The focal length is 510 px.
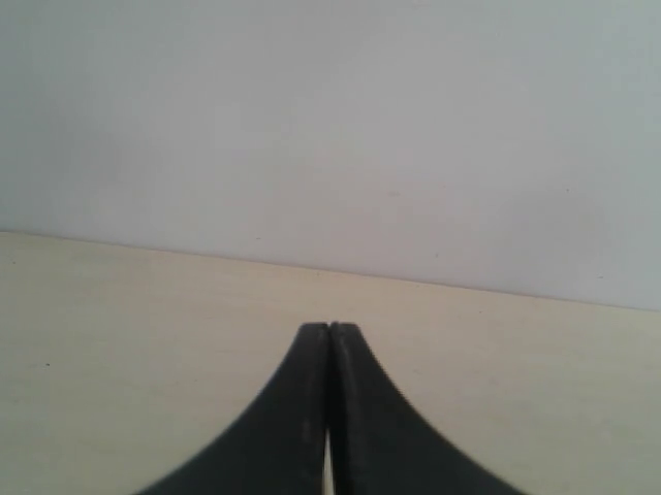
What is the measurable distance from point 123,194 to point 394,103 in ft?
1.182

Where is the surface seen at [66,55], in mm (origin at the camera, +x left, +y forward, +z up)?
(297, 584, 193)

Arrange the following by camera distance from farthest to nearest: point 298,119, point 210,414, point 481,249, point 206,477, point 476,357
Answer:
1. point 481,249
2. point 298,119
3. point 476,357
4. point 210,414
5. point 206,477

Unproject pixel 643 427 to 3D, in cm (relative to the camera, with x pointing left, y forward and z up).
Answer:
(-30.5, 49.6, -19.6)

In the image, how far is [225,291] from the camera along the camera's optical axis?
1.990ft

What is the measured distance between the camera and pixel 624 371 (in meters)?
0.587

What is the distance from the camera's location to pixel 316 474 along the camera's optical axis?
0.203 ft

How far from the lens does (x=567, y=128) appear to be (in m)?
0.654

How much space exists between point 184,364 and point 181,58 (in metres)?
0.346

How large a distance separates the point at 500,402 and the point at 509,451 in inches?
2.57

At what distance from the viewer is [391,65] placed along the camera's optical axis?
610 millimetres

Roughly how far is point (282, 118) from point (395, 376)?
331 mm

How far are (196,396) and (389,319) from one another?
26.0 centimetres

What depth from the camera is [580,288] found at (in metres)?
0.752

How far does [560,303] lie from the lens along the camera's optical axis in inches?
28.89

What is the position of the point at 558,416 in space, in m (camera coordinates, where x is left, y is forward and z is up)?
(-0.219, 0.490, -0.183)

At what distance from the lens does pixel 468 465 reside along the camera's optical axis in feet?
0.215

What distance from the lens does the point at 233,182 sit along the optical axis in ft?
2.145

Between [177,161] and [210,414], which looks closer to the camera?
[210,414]

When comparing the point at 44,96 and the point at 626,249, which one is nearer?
the point at 44,96

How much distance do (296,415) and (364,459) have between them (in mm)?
15

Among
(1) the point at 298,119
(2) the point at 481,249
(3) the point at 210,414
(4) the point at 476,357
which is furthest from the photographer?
(2) the point at 481,249

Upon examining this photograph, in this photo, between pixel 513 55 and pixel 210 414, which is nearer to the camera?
pixel 210 414
